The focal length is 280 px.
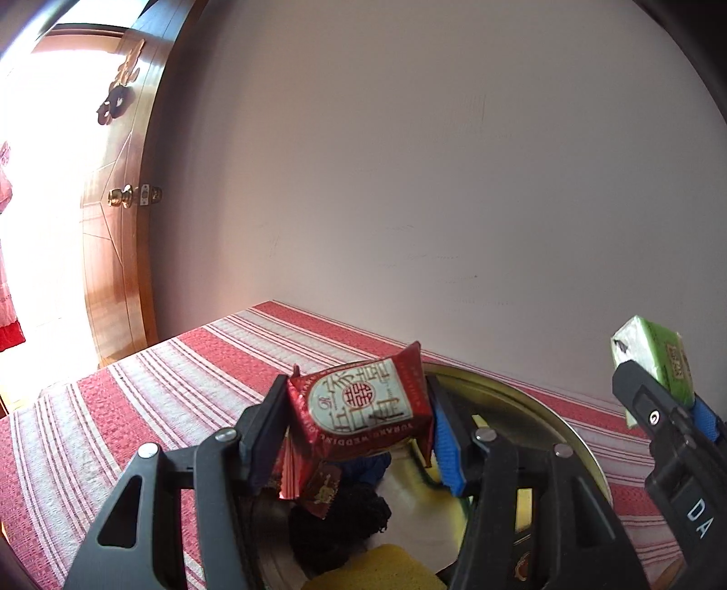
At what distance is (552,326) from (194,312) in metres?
0.837

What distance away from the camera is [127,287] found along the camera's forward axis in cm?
60.2

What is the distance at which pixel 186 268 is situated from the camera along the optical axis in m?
0.661

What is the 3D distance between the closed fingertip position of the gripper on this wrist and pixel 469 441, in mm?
68

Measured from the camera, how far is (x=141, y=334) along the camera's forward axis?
0.633 metres

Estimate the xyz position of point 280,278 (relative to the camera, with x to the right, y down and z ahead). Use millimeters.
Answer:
(-150, -63, 538)

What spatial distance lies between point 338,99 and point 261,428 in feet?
1.677

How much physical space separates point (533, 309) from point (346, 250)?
1.050 feet

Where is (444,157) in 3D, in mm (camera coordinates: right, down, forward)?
(132, -228, 356)

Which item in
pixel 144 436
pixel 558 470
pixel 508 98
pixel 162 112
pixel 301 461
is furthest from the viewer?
pixel 162 112

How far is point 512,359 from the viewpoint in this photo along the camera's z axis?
39.8cm

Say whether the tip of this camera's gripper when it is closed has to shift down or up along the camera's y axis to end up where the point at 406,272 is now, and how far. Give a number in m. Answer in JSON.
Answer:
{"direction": "up", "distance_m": 0.095}

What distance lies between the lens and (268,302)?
0.539 m

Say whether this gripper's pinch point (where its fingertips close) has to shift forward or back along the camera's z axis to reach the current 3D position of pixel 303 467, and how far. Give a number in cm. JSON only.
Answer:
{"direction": "back", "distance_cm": 4.2}

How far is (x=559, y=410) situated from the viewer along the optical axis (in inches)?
12.19

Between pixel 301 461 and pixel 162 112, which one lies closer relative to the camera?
pixel 301 461

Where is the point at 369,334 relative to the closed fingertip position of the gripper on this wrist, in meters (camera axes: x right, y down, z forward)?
(0.023, 0.007, 0.346)

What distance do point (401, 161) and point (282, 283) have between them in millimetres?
320

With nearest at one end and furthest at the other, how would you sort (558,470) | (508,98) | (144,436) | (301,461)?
(558,470)
(301,461)
(144,436)
(508,98)

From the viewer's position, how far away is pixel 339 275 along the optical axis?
1.587 ft

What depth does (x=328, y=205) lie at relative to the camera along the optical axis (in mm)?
453

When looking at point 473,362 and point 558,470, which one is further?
point 473,362

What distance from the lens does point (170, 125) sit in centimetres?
55.3

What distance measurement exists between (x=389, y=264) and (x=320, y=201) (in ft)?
0.542

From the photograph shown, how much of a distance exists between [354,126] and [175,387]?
46.2 centimetres

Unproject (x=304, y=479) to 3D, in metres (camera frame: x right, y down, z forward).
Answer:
(-0.019, 0.063, 0.088)
